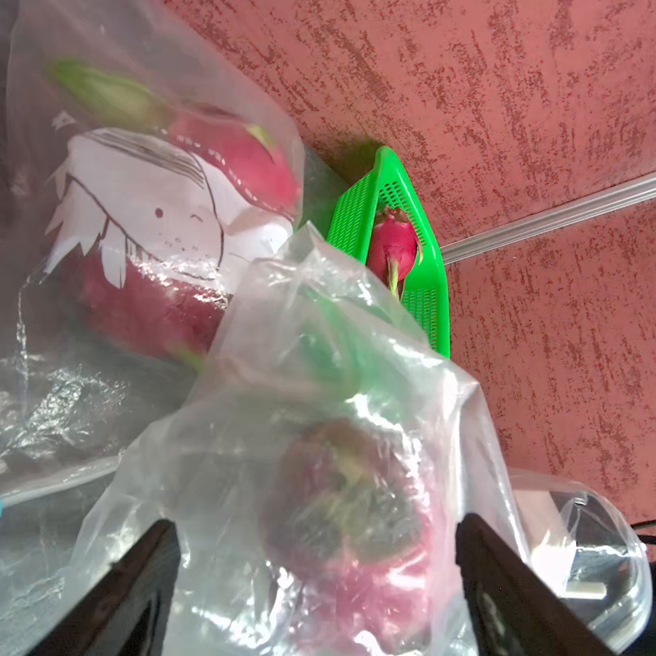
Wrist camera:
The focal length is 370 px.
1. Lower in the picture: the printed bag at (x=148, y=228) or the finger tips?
the finger tips
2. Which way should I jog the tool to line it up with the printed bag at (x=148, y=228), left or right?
left
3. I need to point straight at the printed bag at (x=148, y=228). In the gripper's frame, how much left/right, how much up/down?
left by 8.5 cm and up by 4.5 cm
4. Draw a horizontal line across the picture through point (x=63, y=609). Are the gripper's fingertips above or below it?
above
